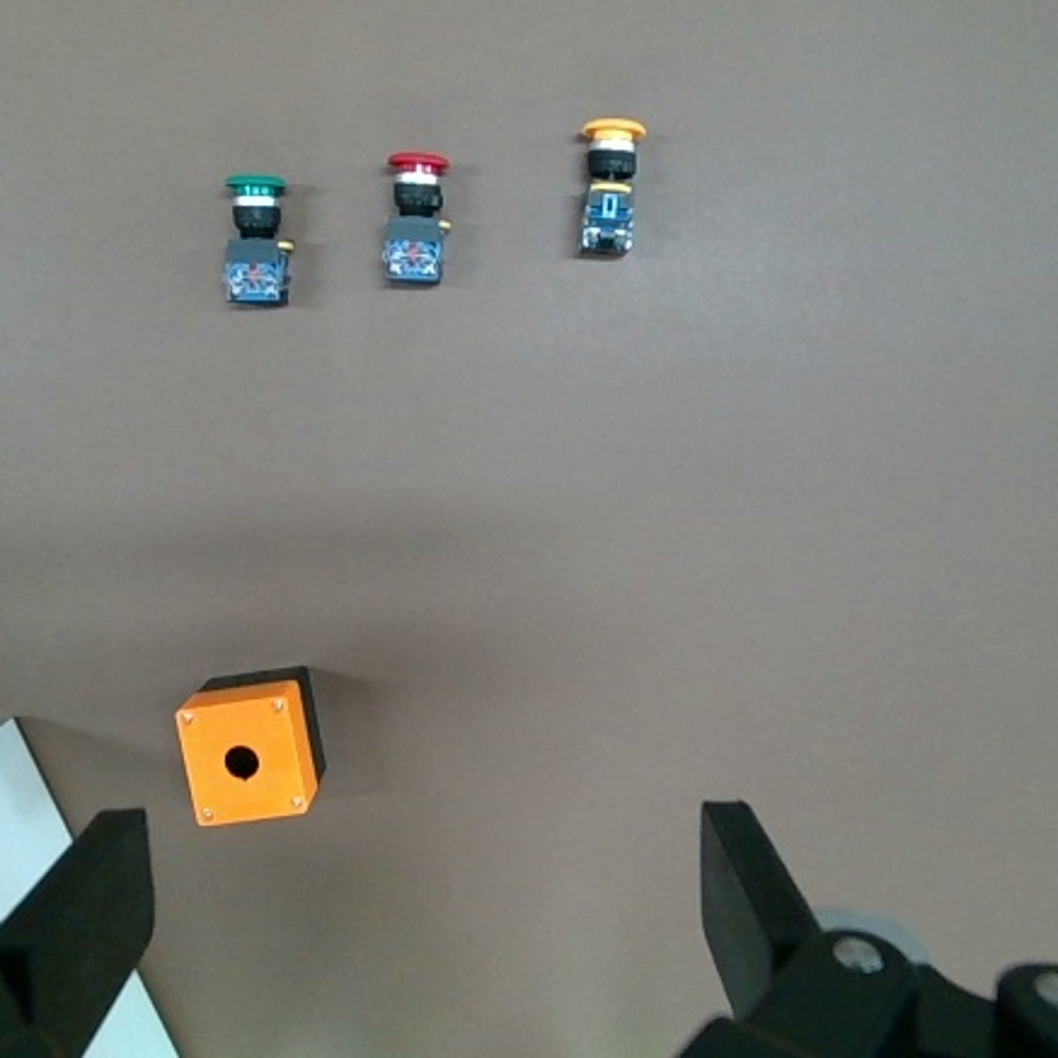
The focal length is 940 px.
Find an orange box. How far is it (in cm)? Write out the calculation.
Location: (248, 729)
Edge pixels: (241, 676), (261, 820)
Span in pixels = √((261 − 241)² + (820 − 676)²) = 145 px
Physical span ≈ 9.2 cm
Depth = focal length × physical span / span in pixels = 940 × 9.2 / 145 = 59.6 cm
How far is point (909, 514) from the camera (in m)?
0.618
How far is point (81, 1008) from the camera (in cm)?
12.6
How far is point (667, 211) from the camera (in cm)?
60.0
